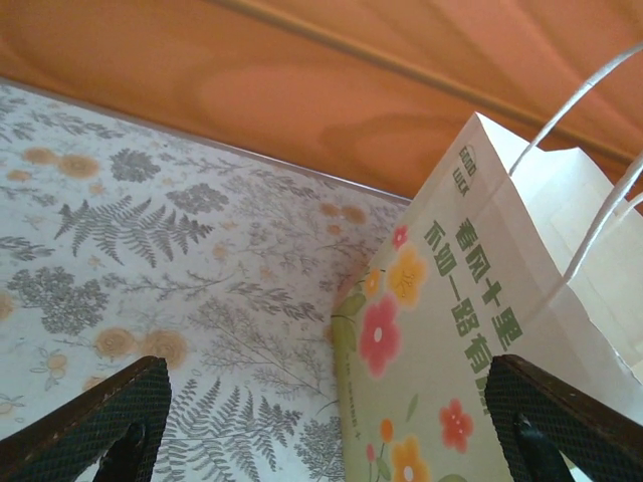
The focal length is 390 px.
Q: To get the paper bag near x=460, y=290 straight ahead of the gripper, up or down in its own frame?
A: In gripper coordinates, pointing straight at the paper bag near x=460, y=290 requires the gripper to move down.
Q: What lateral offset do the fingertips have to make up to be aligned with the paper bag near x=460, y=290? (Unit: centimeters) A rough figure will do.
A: With respect to the gripper tips, the lateral displacement of the paper bag near x=460, y=290 is 8 centimeters right.
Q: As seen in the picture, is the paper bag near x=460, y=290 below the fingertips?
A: No.
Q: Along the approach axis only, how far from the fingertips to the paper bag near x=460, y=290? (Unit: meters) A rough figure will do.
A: The forward offset of the paper bag near x=460, y=290 from the gripper's fingertips along the gripper's pointing direction is 0.14 meters.
